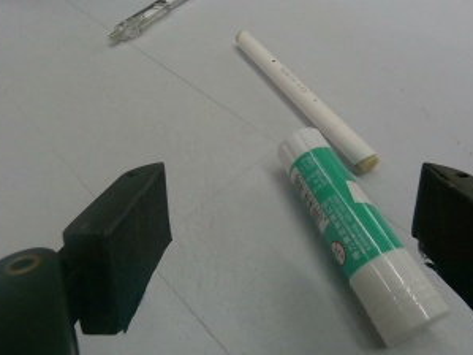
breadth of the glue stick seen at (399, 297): 2.4 cm
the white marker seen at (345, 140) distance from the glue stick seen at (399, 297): 9.0 cm
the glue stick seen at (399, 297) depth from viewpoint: 12.1 cm
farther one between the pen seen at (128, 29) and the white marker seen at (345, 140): the pen
